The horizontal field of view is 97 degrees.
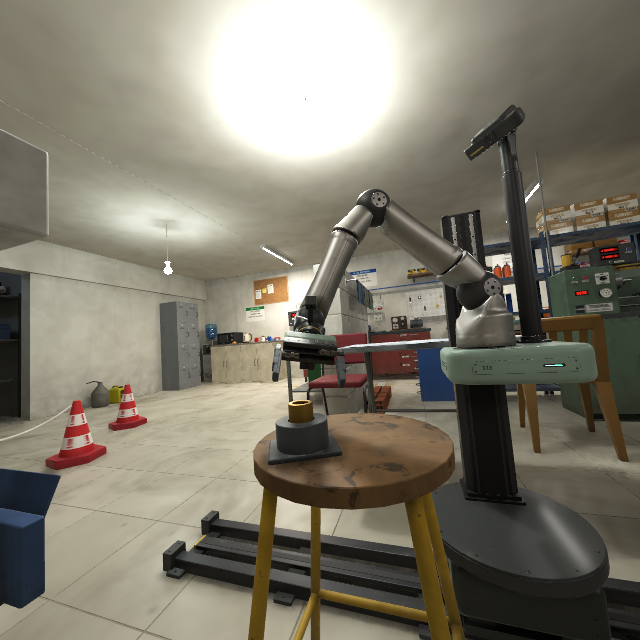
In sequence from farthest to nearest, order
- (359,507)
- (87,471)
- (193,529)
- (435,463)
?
(87,471)
(193,529)
(435,463)
(359,507)

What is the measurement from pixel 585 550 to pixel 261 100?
269.4 cm

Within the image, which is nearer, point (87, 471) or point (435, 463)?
point (435, 463)

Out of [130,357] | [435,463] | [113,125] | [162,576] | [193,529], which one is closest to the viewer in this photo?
[435,463]

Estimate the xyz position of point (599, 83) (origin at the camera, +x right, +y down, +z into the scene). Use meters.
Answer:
(2.053, -1.737, 2.069)

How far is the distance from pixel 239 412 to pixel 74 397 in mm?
2932

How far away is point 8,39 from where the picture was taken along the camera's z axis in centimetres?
150.6

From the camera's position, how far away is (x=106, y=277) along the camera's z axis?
4.843m

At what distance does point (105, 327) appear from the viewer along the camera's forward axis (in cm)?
480.7

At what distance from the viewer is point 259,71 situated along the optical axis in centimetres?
178.5

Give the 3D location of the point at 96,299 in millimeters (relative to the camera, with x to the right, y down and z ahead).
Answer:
(-3740, -343, 4712)

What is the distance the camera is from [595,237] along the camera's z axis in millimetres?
2934

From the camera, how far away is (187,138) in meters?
2.303

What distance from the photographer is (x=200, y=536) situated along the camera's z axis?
117.3cm

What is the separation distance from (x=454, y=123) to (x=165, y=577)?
10.936ft

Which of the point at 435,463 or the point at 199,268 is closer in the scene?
the point at 435,463

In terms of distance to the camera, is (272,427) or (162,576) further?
(272,427)

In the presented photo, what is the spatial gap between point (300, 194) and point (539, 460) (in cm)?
320.4

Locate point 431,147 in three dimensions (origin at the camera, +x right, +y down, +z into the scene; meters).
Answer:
(1.047, -1.619, 2.643)

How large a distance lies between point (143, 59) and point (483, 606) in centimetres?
281.6

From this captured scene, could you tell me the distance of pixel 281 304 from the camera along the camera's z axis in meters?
6.481

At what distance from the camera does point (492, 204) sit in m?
3.961

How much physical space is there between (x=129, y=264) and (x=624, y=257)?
6850 mm
